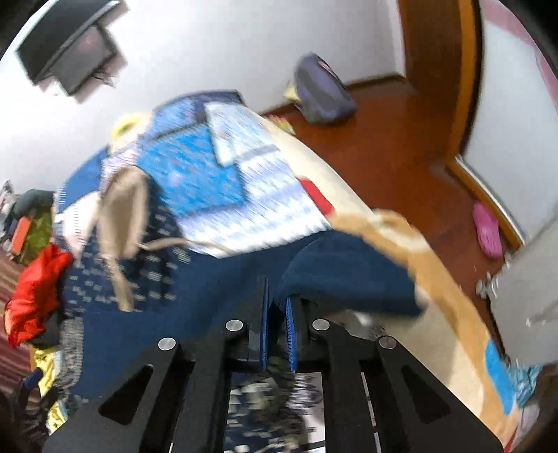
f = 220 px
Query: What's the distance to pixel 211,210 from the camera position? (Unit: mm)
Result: Pixel 211,210 sits about 333 millimeters away.
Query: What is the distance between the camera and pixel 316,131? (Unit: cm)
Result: 112.3 centimeters or so.
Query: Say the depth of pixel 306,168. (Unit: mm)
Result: Its depth is about 380 millimeters.
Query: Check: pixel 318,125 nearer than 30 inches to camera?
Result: Nope
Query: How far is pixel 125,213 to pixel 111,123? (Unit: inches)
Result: Roughly 47.6 inches.
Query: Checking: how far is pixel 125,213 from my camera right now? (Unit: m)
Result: Approximately 0.293 meters.
